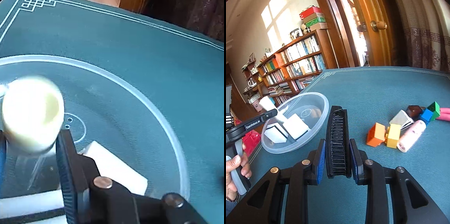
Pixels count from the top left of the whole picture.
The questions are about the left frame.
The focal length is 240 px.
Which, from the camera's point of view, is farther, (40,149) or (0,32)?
(0,32)

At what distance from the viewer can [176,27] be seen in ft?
1.771

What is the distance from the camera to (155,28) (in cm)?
48.8

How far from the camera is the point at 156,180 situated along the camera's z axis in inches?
8.14

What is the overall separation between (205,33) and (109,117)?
64.7cm

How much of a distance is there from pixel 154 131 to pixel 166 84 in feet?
0.438

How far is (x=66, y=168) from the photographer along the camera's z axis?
92mm

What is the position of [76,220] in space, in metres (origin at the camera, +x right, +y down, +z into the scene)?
(-0.009, 0.036, 0.073)

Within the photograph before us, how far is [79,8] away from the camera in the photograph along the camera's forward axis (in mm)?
439

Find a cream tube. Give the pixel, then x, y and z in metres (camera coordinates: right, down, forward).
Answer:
(32, 121), at (-0.035, 0.004, 0.103)

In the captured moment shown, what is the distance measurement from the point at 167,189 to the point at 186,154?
80 mm

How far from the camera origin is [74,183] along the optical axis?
0.273ft

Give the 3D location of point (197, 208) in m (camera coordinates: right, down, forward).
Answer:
(0.093, 0.096, 0.220)

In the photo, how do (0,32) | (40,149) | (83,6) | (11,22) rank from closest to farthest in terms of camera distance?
(40,149) → (0,32) → (11,22) → (83,6)

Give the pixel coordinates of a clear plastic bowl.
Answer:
[112, 121]

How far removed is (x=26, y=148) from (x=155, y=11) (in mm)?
999

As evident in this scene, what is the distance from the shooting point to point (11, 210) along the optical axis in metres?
0.110

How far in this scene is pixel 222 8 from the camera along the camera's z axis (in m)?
0.671

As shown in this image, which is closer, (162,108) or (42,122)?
(42,122)
